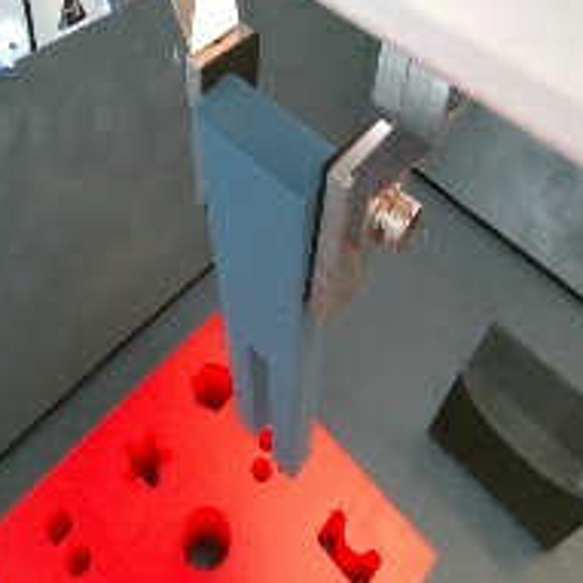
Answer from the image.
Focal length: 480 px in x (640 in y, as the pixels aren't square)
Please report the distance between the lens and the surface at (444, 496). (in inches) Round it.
around 16 inches

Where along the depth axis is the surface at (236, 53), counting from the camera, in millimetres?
around 140 millimetres

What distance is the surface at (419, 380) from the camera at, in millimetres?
around 475 millimetres

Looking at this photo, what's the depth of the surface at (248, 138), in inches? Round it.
around 5 inches

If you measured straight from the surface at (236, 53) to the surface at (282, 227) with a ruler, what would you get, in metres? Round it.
around 0.04 metres

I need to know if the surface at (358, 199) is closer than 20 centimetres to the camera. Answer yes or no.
yes

